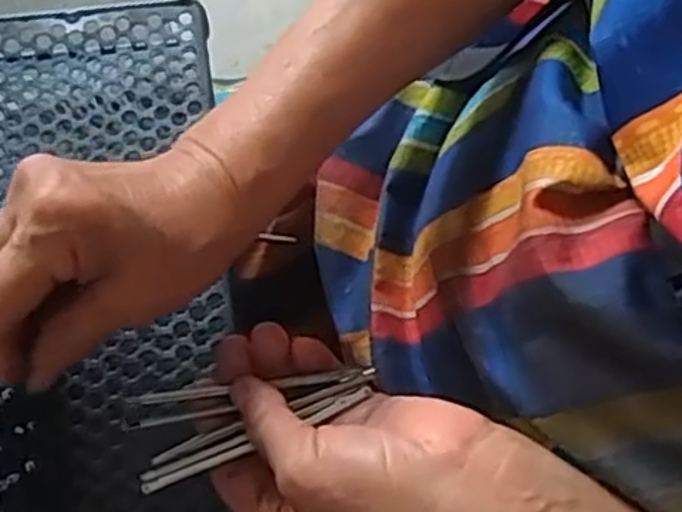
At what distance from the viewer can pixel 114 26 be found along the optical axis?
17.47 inches

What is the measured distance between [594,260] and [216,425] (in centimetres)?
16.9

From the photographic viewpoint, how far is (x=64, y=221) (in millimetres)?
273

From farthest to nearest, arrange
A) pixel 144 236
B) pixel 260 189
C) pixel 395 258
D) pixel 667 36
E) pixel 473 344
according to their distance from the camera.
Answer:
pixel 395 258 > pixel 473 344 > pixel 260 189 > pixel 144 236 > pixel 667 36

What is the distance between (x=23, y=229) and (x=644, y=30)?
0.680ft

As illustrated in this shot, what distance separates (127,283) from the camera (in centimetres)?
29.4

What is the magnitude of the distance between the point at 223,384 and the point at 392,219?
0.561 ft

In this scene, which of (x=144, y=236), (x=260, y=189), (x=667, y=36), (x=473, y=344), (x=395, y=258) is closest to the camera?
(x=667, y=36)

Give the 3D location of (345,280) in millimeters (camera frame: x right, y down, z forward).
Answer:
(2, 15, 486)

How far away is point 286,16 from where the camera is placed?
3.852ft

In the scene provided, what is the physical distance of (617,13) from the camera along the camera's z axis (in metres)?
0.25

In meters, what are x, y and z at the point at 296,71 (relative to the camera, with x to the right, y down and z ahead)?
(-0.019, -0.076, 0.333)

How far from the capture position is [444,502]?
0.29 meters

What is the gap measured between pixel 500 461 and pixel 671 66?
0.15 metres

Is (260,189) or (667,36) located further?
(260,189)

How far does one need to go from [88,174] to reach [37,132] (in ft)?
0.51

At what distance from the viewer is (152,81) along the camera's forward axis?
0.44m

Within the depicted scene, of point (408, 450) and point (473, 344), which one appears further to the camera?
point (473, 344)

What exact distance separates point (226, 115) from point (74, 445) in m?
0.17

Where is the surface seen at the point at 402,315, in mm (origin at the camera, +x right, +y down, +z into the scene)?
(34, 34, 467)

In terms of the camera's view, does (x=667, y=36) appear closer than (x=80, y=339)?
Yes

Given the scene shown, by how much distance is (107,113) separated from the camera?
1.405ft

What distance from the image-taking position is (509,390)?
0.34 metres
